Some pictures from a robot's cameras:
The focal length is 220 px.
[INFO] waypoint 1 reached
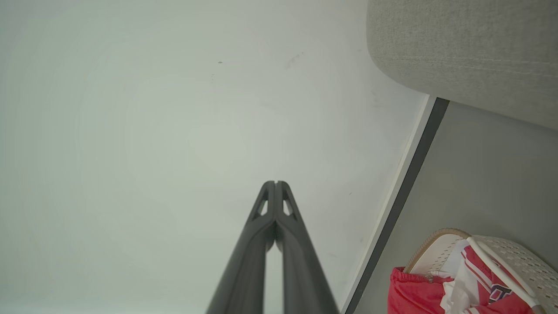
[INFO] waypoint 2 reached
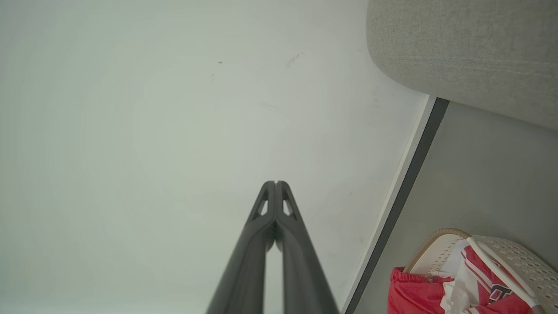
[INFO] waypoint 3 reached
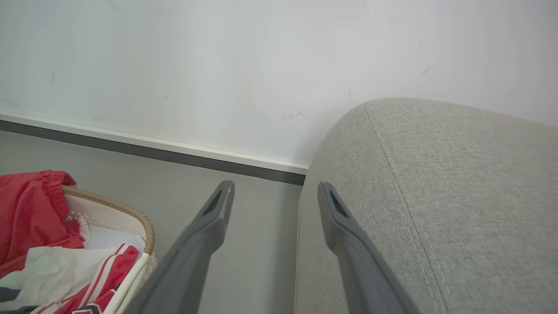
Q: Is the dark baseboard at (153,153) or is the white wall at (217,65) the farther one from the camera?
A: The dark baseboard.
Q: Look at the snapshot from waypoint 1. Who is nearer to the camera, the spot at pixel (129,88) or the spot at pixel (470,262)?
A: The spot at pixel (470,262).
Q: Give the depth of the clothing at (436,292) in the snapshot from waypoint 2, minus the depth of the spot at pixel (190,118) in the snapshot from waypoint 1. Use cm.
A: -11.4 cm.
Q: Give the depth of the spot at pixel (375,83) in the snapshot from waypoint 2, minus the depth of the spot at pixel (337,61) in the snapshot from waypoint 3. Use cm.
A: 13.5 cm.
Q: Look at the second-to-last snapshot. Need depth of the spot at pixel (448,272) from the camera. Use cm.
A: Around 44.2 cm.
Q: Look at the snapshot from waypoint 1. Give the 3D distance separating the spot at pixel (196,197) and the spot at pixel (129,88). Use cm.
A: Around 33.4 cm.
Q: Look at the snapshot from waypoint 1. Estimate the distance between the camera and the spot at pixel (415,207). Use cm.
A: Around 66.8 cm.
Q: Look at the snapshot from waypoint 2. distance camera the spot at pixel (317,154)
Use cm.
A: Around 60.3 cm.
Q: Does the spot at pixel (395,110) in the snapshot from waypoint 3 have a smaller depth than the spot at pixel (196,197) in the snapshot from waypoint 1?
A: Yes.
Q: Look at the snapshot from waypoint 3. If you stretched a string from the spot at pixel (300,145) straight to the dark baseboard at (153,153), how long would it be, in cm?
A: Around 40.8 cm.
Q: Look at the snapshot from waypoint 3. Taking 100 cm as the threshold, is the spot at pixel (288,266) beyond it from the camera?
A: No.
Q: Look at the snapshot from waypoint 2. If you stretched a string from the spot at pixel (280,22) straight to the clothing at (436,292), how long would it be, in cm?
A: Around 67.1 cm.
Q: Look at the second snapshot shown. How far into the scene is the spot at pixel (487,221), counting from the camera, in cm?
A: Around 44.8 cm.
